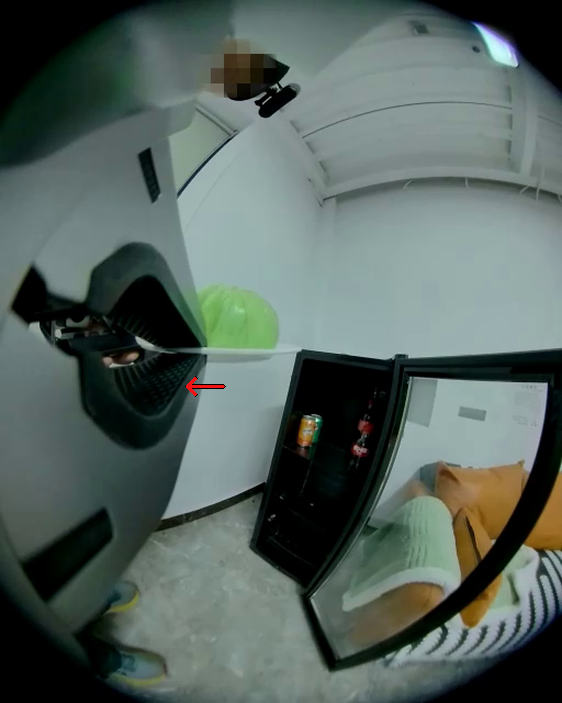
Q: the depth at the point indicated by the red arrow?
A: about 3 inches
